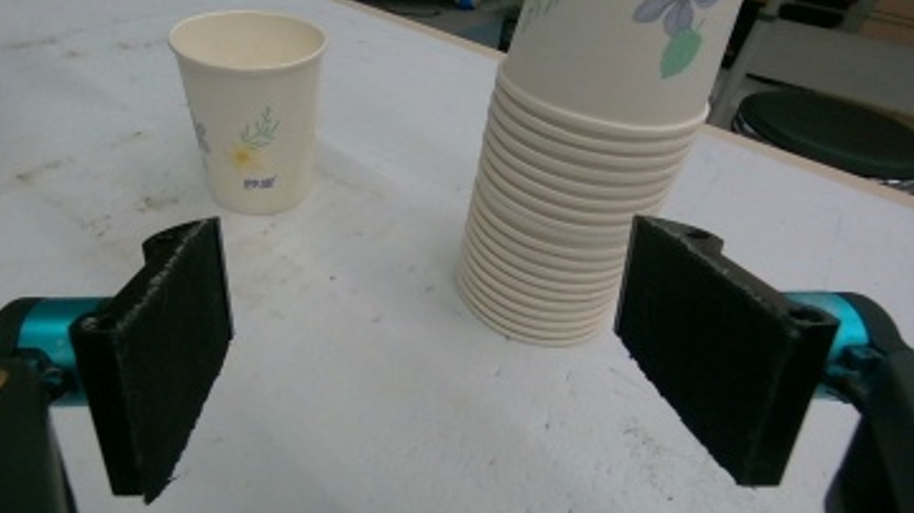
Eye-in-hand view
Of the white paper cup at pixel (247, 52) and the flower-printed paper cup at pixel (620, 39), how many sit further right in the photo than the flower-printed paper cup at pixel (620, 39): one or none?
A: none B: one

A: none

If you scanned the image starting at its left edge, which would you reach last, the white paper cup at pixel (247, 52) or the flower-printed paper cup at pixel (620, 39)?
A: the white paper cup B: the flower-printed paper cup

B: the flower-printed paper cup

